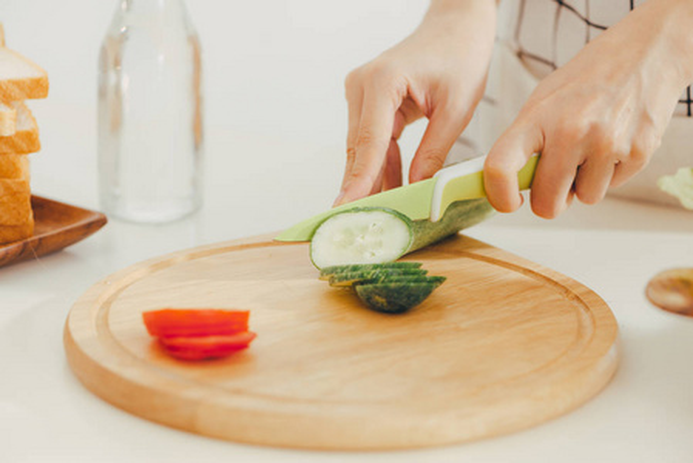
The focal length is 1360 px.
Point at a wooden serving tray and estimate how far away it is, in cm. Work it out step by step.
Location: (348, 348)
Opposite edges: (65, 343), (616, 357)
Span in the image = sqrt((616 - 65)^2 + (357 - 343)^2) = 551 px
True span ≈ 29.3 cm
Distance = focal length * true span / span in the image = 1360 * 29.3 / 551 = 72.3 cm
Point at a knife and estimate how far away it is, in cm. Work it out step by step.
Location: (420, 195)
Opposite edges: (275, 238), (537, 161)
Span in the image = sqrt((537 - 275)^2 + (238 - 161)^2) = 273 px
True span ≈ 16.6 cm
Distance = focal length * true span / span in the image = 1360 * 16.6 / 273 = 82.7 cm
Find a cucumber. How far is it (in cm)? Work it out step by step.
Location: (386, 233)
Opposite edges: (311, 249), (493, 212)
Span in the image = sqrt((493 - 311)^2 + (249 - 212)^2) = 186 px
True span ≈ 11.4 cm
Distance = focal length * true span / span in the image = 1360 * 11.4 / 186 = 83.4 cm
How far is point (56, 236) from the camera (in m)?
0.871
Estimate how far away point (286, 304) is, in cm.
78.7
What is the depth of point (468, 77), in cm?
96.1
